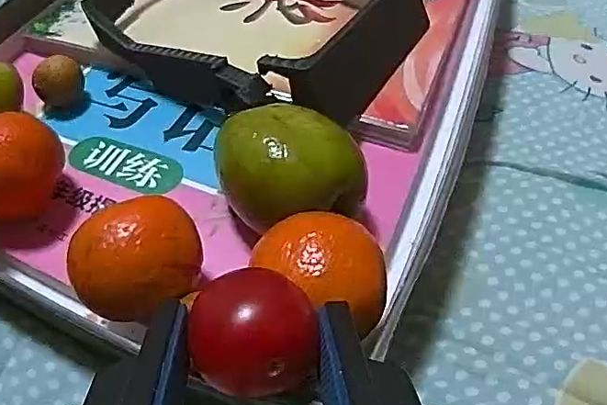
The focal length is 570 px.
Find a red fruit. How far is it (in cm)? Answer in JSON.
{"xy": [254, 328], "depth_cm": 10.6}
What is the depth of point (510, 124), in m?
0.221
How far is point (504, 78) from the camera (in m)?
0.246
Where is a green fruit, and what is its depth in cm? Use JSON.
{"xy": [285, 158], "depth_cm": 16.5}
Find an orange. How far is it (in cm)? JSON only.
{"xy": [131, 257], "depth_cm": 14.2}
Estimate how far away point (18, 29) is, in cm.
27.5
